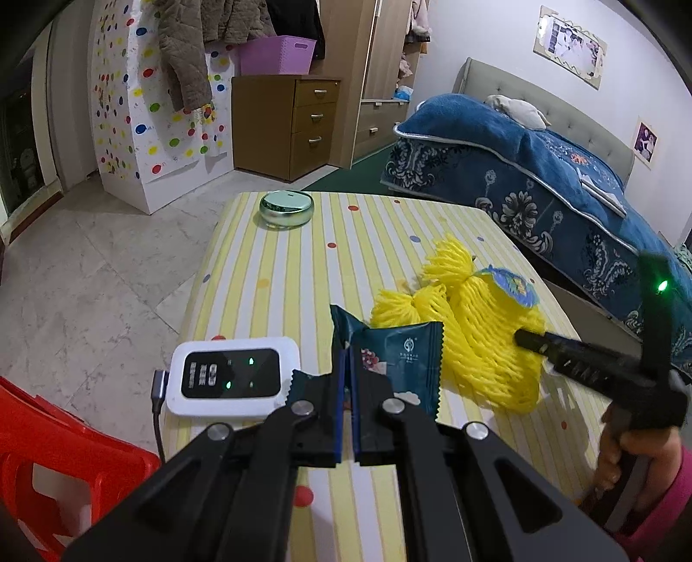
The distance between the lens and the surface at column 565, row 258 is 489mm.
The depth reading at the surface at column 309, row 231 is 312mm.
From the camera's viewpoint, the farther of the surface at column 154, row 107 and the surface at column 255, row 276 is the surface at column 154, row 107.
